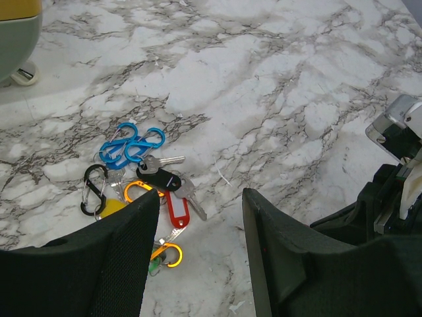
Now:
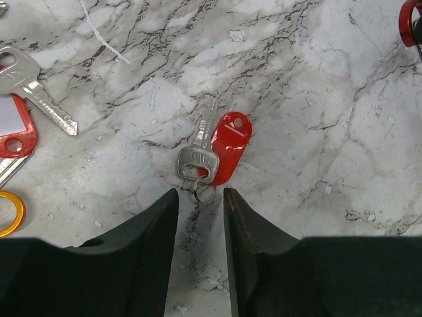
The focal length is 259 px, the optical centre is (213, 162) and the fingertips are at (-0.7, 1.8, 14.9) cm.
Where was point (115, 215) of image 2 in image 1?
[219, 265]
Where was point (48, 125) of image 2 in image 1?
[194, 213]
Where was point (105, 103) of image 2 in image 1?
[219, 205]
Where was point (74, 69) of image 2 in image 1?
[207, 187]
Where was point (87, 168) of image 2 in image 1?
[208, 238]
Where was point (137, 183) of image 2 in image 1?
[231, 249]
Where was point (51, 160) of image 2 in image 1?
[192, 231]
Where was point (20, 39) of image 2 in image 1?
[187, 172]
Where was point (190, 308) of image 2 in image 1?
out of view
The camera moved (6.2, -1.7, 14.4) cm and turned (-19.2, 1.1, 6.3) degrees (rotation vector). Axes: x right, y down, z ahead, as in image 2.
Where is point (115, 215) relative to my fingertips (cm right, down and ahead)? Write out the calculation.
Match in image 1: (219, 265)
Lens distortion: small
With the camera's turn undone = (219, 265) rotated by (19.2, -1.1, -6.3) degrees = (220, 172)
Shift in x = 220 - 115 = 105 px
Pixels from centre = 220 - 213 = 7 px
Depth = (focal length · move right - pixels from centre · move ahead) / shift = (259 · 6.2 - 7 · 14.4) / 105 = (1605.8 - 100.8) / 105 = 1505 / 105 = 14.3 cm
Right of the camera = (x - centre x) · depth / focal length = (115 - 213) · 14.3 / 259 = -5.4 cm
Down from the camera = (y - centre y) · depth / focal length = (215 - 162) · 14.3 / 259 = 2.9 cm
From the fingertips = (right, down, depth) - fingertips = (-5.4, 2.9, 14.3) - (-0.7, 1.8, 14.9) = (-4.7, 1.1, -0.6) cm
Would the fingertips close on that exact spot? maybe
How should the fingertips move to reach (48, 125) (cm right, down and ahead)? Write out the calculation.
Match in image 1: (194, 213)
Lens distortion: small
With the camera's turn undone = (194, 213) rotated by (19.2, -1.1, -6.3) degrees = (190, 128)
Shift in x = 190 - 48 = 142 px
Pixels from centre = 190 - 213 = -23 px
Depth = (focal length · move right - pixels from centre · move ahead) / shift = (259 · 6.2 - (-23) · 14.4) / 142 = (1605.8 - (-331.2)) / 142 = 1937 / 142 = 13.6 cm
Right of the camera = (x - centre x) · depth / focal length = (48 - 213) · 13.6 / 259 = -8.7 cm
Down from the camera = (y - centre y) · depth / focal length = (125 - 162) · 13.6 / 259 = -1.9 cm
From the fingertips = (right, down, depth) - fingertips = (-8.7, -1.9, 13.6) - (-0.7, 1.8, 14.9) = (-8.0, -3.7, -1.3) cm
Would the fingertips close on that exact spot? no
